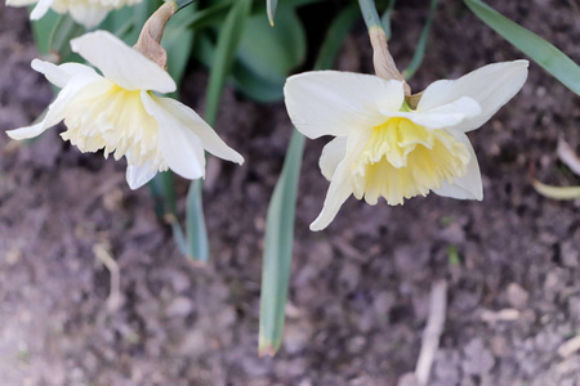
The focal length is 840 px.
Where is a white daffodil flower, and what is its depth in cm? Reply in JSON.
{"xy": [397, 133], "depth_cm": 31.0}
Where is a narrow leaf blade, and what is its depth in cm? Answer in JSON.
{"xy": [286, 212], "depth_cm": 41.2}
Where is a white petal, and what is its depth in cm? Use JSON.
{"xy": [339, 102], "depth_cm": 29.6}
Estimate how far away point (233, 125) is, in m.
0.524
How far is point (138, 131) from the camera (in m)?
0.316
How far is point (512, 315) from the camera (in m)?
0.489
